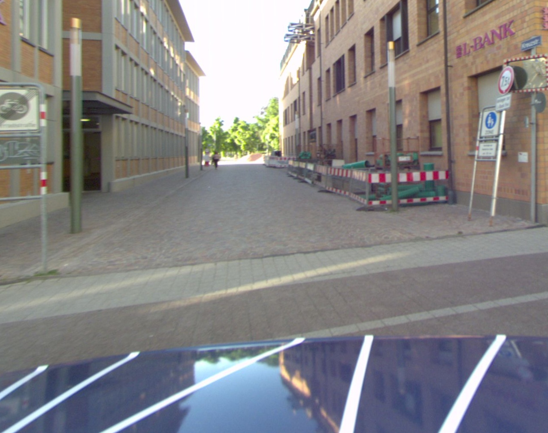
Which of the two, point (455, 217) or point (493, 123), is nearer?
point (493, 123)

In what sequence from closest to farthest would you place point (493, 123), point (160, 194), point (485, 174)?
point (493, 123)
point (485, 174)
point (160, 194)

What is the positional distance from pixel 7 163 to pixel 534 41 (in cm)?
1246

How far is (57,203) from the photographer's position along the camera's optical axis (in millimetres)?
13453

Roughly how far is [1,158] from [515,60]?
1202 cm

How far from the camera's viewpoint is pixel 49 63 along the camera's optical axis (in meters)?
12.9

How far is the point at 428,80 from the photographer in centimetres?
1114

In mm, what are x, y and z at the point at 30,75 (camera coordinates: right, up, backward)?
(-6350, 3920, -11939)

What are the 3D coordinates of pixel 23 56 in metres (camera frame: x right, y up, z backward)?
(-6.34, 4.28, -11.53)

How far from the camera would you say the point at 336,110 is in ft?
78.6

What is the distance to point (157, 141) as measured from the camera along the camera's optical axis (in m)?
28.3

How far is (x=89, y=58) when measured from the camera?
18.2 m

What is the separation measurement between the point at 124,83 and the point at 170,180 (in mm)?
7435

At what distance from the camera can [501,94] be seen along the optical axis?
6.90 meters

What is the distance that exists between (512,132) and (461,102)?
2.30 metres

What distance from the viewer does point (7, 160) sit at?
36.6 ft

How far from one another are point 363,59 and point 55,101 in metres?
12.2

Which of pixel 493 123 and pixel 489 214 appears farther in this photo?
pixel 489 214

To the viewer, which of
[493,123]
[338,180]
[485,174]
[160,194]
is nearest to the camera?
[493,123]

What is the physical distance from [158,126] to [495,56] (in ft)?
79.9

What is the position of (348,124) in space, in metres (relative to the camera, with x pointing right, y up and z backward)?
(4.23, 5.08, -21.26)

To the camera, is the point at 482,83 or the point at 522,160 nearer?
the point at 522,160

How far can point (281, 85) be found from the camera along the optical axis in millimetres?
57010
